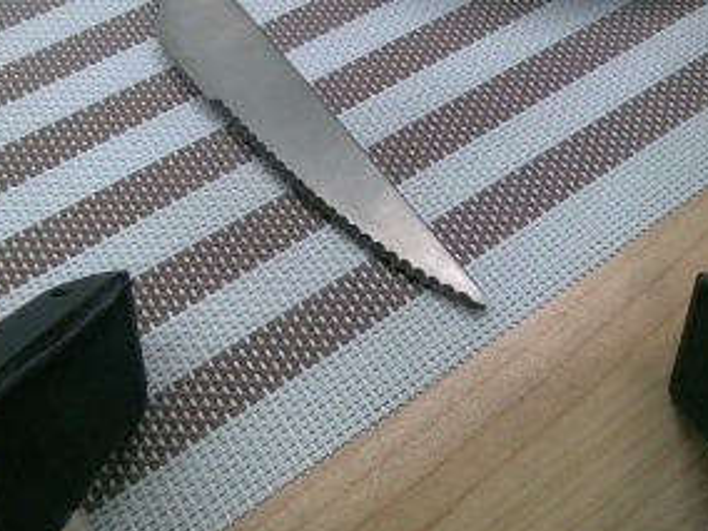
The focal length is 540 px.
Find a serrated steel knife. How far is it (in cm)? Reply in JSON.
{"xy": [218, 43], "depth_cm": 12.5}
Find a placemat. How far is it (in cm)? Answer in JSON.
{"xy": [552, 118], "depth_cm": 11.9}
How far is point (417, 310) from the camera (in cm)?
10.1
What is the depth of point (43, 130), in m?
0.117
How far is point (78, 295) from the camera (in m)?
0.074
